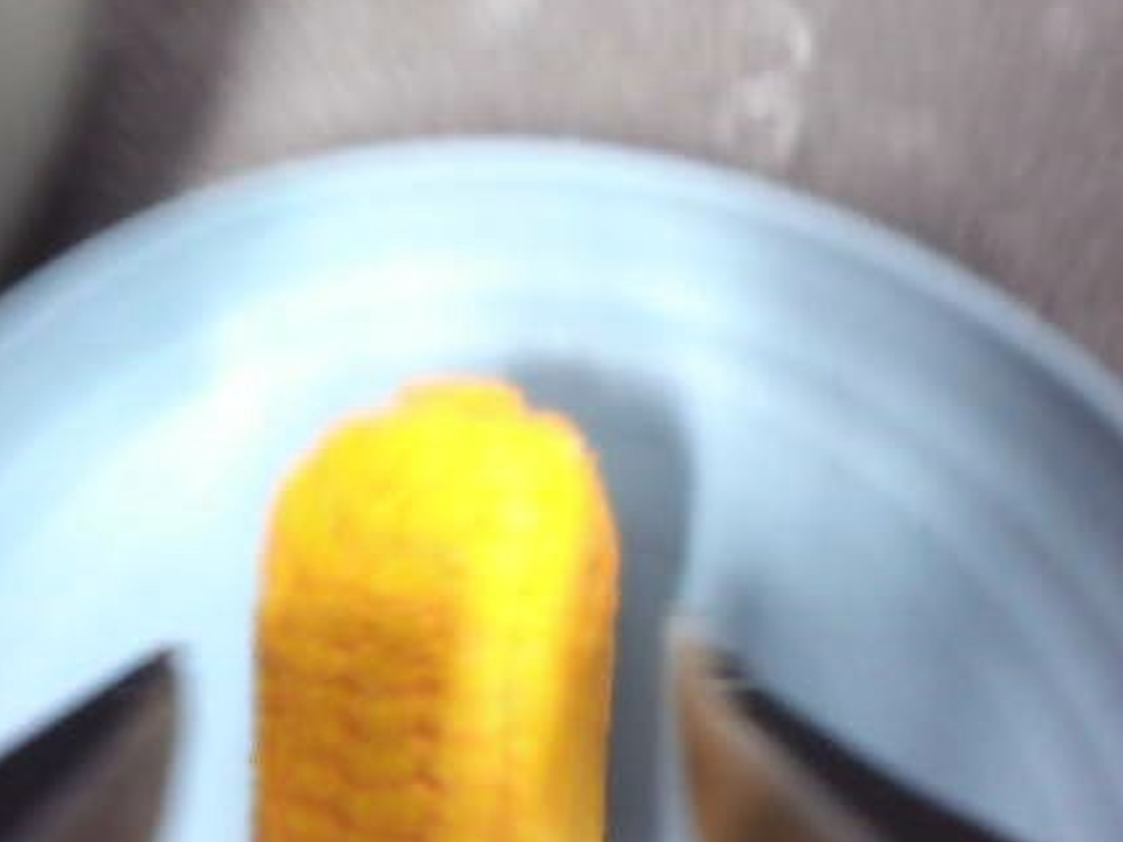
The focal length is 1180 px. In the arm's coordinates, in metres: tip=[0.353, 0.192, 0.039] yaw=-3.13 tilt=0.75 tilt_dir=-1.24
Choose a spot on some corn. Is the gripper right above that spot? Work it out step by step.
Corn: pixel (439, 581)
Spot straight below the gripper: (431, 672)
Error right in the image ≈ 0.004 m
Error up in the image ≈ 0.007 m
Image right, in the arm's axes = (cos(yaw), sin(yaw)) = (cos(-3.13), sin(-3.13)) = (-1.000, -0.012)
Image up, in the arm's axes = (-sin(yaw), cos(yaw)) = (0.012, -1.000)
Move = error right * image right + error up * image up = 0.004 * (-1.000, -0.012) + 0.007 * (0.012, -1.000) = (-0.004, -0.007) m
New position = tip + move = (0.353, 0.192) + (-0.004, -0.007) = (0.349, 0.185) m
Distance to move = sqrt((-0.004)^2 + (-0.007)^2) = 0.008 m
Lined up (within 0.02 m)? 0.008 < 0.02, so yes
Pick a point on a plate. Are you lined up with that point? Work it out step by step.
Plate: pixel (940, 528)
Spot straight below the gripper: (431, 672)
Error right in the image ≈ 0.057 m
Error up in the image ≈ 0.018 m
Image right, in the arm's axes = (cos(yaw), sin(yaw)) = (cos(-3.13), sin(-3.13)) = (-1.000, -0.012)
Image up, in the arm's axes = (-sin(yaw), cos(yaw)) = (0.012, -1.000)
Move = error right * image right + error up * image up = 0.057 * (-1.000, -0.012) + 0.018 * (0.012, -1.000) = (-0.057, -0.019) m
New position = tip + move = (0.353, 0.192) + (-0.057, -0.019) = (0.296, 0.173) m
Distance to move = sqrt((-0.057)^2 + (-0.019)^2) = 0.060 m
Lined up (within 0.02 m)? 0.060 >= 0.02, so no
